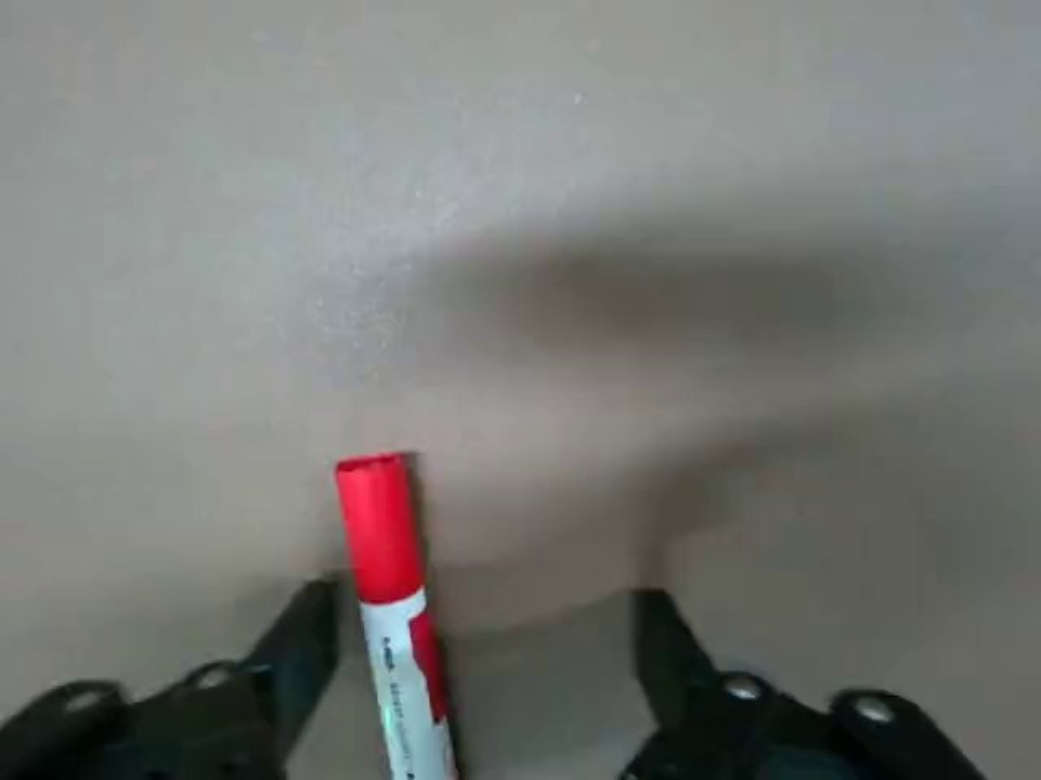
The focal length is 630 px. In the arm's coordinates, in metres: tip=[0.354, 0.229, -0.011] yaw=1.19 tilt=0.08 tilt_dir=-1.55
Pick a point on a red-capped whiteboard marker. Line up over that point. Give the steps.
Red-capped whiteboard marker: pixel (370, 483)
Where the gripper would land: (489, 603)
Error right in the image ≈ -0.021 m
Error up in the image ≈ 0.038 m
Image right, in the arm's axes = (cos(yaw), sin(yaw)) = (cos(1.19), sin(1.19)) = (0.372, 0.928)
Image up, in the arm's axes = (-sin(yaw), cos(yaw)) = (-0.928, 0.372)
Move = error right × image right + error up × image up = -0.021 × (0.372, 0.928) + 0.038 × (-0.928, 0.372) = (-0.043, -0.005) m
Goal = tip + move = (0.354, 0.229) + (-0.043, -0.005) = (0.311, 0.224) m
Length of the move = √((-0.043)² + (-0.005)²) = 0.043 m
Lined up before moving (within 0.02 m)? 0.043 ≥ 0.02, so no
